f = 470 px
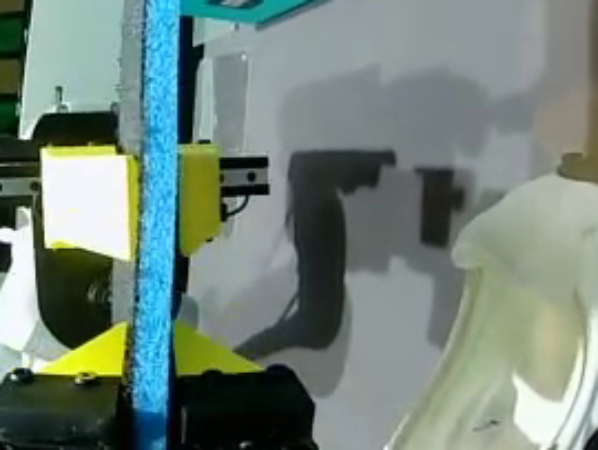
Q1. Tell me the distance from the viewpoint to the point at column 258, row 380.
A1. about 9.2 cm

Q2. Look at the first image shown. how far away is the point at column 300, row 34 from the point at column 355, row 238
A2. about 24.3 cm

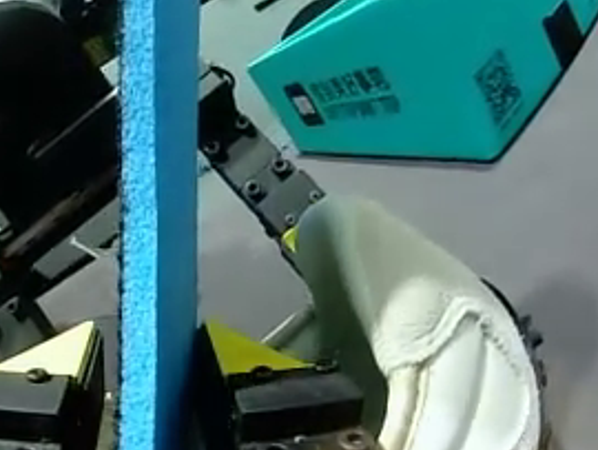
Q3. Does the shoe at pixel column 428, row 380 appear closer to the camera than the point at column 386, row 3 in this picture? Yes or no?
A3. yes

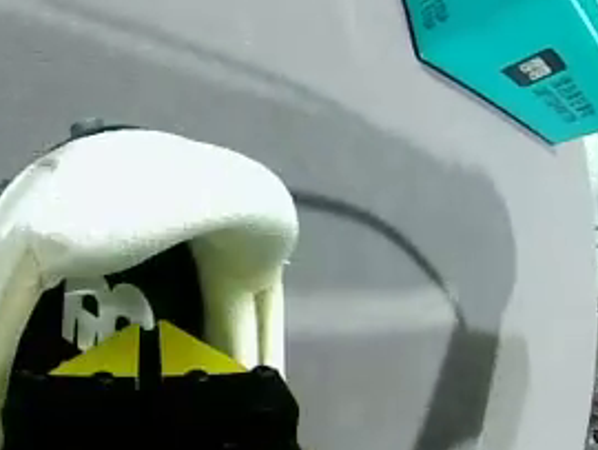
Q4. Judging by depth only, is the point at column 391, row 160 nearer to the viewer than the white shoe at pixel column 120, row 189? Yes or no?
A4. no

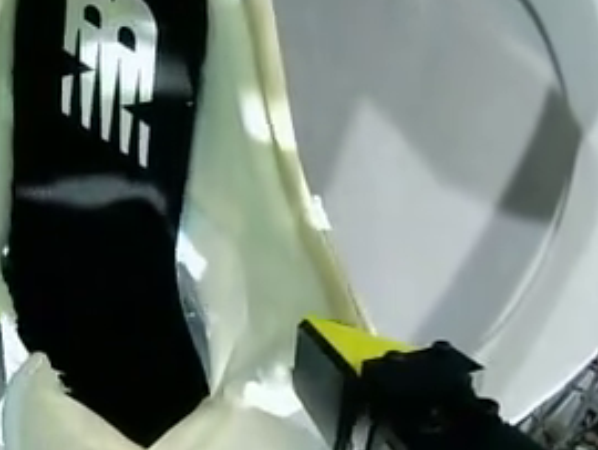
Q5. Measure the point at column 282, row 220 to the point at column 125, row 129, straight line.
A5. about 5.9 cm

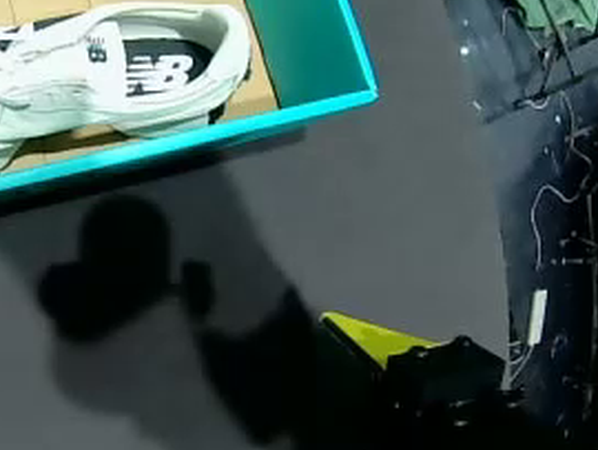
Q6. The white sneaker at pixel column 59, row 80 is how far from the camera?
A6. about 23.8 cm

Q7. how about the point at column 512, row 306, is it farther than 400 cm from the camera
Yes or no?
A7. no

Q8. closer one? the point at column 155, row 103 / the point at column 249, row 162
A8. the point at column 155, row 103

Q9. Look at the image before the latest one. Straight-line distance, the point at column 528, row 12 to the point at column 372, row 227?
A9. about 19.7 cm

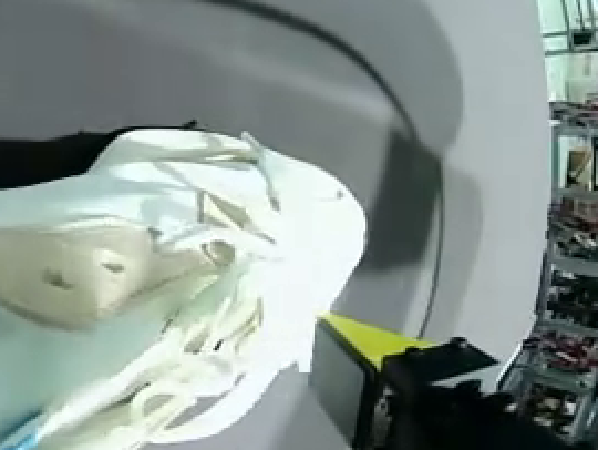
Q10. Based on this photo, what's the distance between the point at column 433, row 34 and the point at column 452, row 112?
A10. about 7.2 cm

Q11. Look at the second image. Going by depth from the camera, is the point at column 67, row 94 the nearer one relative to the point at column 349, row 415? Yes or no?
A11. no

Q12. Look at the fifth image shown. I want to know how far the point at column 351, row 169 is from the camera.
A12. about 46.0 cm

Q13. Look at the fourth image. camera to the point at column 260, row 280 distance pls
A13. about 13.1 cm

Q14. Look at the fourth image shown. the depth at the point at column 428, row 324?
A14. about 33.4 cm

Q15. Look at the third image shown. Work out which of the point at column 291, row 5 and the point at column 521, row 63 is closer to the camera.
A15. the point at column 291, row 5

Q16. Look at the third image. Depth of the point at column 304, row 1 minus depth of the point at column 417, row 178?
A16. about -4.8 cm

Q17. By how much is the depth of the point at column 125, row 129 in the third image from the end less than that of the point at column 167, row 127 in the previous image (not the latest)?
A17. 18.5 cm

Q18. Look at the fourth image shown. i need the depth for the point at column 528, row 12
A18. about 28.9 cm

